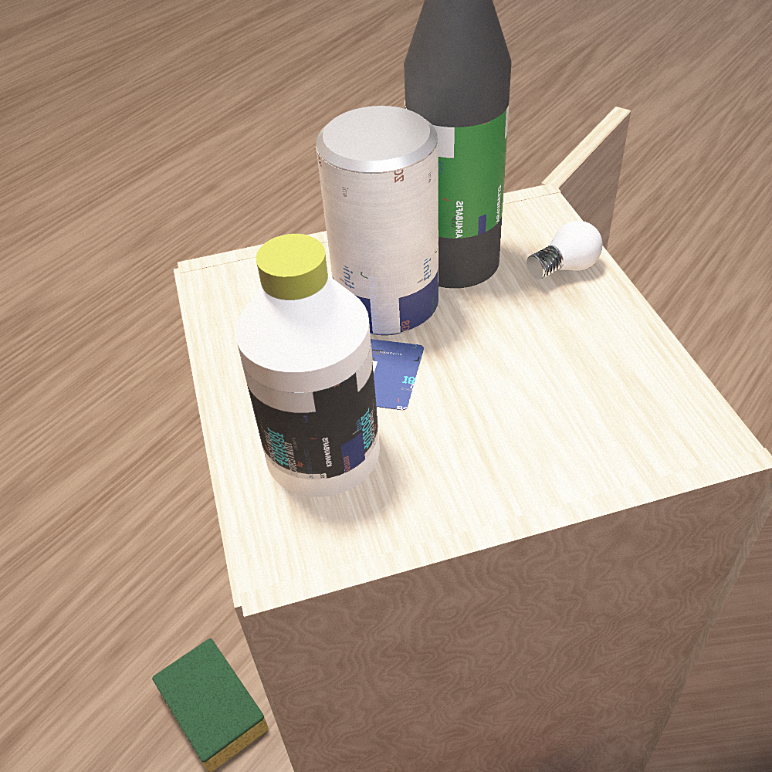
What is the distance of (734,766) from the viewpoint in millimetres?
746

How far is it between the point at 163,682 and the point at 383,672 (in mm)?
474

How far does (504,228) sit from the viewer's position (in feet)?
1.925

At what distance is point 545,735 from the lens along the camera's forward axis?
0.617 metres

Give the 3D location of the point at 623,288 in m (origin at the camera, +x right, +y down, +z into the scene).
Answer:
(0.153, -0.063, 0.535)

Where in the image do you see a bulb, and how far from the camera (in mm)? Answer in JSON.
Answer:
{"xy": [567, 250], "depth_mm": 527}

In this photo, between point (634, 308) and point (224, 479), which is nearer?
point (224, 479)

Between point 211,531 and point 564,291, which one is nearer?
point 564,291

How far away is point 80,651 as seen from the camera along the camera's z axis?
924 mm

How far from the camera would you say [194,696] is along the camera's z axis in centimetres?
84.6

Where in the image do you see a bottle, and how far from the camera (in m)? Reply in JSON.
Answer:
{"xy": [309, 371], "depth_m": 0.367}

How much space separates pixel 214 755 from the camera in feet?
2.652

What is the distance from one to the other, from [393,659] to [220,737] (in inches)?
17.21

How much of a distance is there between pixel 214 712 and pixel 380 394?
507mm

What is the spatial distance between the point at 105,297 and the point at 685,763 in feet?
3.489

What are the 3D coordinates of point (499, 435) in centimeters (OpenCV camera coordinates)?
(6.2, 2.7, 45.5)

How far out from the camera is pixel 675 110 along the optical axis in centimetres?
167.6

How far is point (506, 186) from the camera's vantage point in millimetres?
1517

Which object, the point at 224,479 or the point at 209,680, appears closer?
the point at 224,479
